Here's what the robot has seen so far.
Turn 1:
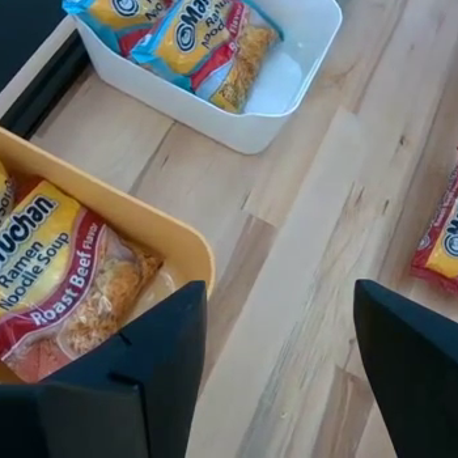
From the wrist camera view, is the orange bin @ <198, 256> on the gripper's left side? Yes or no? yes
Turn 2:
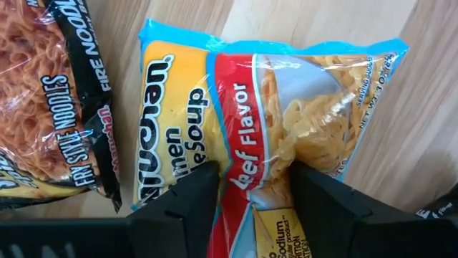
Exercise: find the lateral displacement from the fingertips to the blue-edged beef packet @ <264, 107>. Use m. 0.002 right
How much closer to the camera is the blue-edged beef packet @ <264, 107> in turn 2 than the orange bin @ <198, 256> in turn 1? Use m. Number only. 0.210
